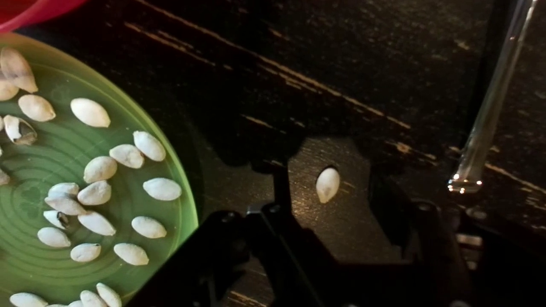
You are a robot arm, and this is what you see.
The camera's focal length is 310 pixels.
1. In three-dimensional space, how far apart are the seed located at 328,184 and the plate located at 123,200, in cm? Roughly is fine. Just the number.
11
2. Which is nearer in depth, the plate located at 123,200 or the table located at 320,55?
table
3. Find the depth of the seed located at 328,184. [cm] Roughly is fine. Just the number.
17
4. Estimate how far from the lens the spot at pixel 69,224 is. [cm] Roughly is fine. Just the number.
18
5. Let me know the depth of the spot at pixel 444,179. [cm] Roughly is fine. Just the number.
17
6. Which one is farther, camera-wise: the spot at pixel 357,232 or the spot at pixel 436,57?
spot at pixel 357,232
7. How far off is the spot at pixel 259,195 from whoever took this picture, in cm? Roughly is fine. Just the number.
18
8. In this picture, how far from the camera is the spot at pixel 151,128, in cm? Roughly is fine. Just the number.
15
